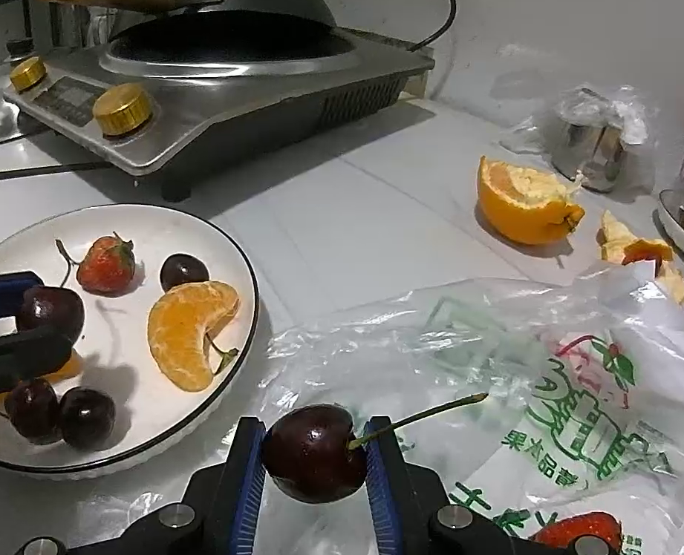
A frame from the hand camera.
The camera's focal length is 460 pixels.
Operator: How much distance separates the camera from the point at column 287, row 78?
A: 14.0 inches B: 144.3 inches C: 30.5 inches D: 66.3 inches
Robot: A
Operator: Depth of the point at column 23, row 553 from the viewer?
A: 3.4 inches B: 2.2 inches
Robot: B
Operator: What's the depth of the point at column 532, row 18 in this frame?
A: 38.7 inches B: 77.4 inches C: 19.4 inches
Robot: C
Operator: Checking: how far is the point at column 25, row 435 from my camera right now?
A: 6.2 inches B: 11.9 inches C: 3.2 inches D: 1.7 inches
Robot: A
Operator: Estimate depth: the point at column 671, row 493.
A: 3.6 inches B: 1.7 inches C: 7.3 inches D: 14.9 inches
Robot: C
